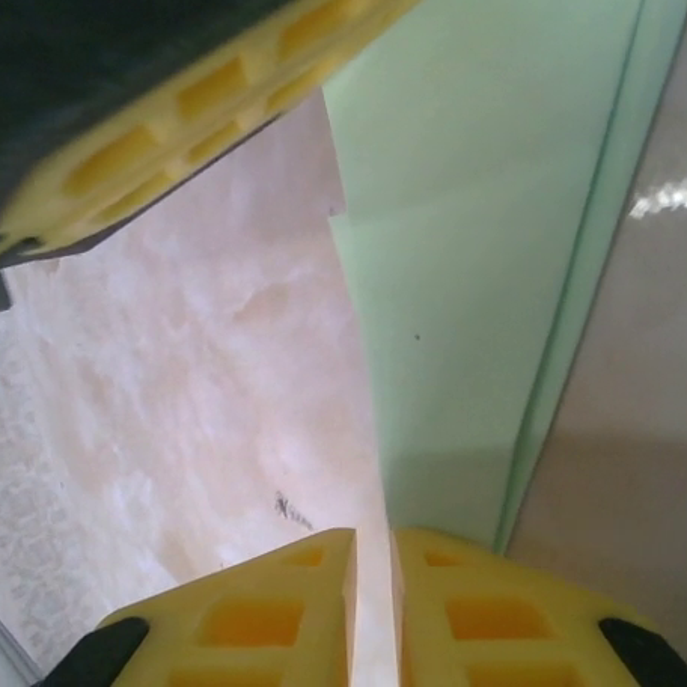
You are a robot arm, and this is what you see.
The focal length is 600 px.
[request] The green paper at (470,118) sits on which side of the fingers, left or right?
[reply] Right
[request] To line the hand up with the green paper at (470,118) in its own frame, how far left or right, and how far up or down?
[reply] Right by 0.5 inches, up by 2.5 inches
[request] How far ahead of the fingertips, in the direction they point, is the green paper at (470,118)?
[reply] 0.4 inches
